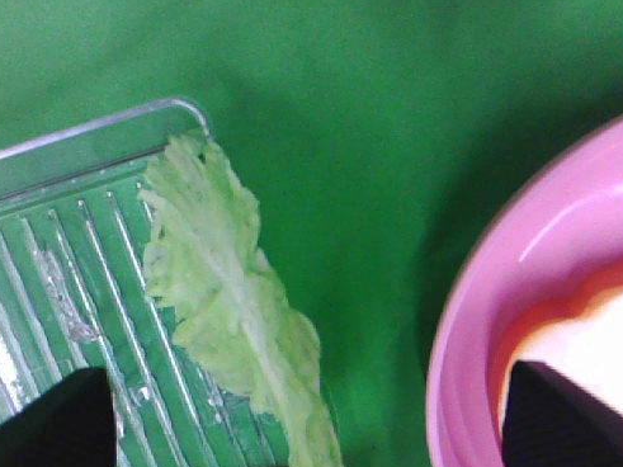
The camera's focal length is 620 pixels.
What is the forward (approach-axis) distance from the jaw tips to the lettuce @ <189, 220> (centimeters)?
Around 6.0 cm to go.
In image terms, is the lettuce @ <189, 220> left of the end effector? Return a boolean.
true
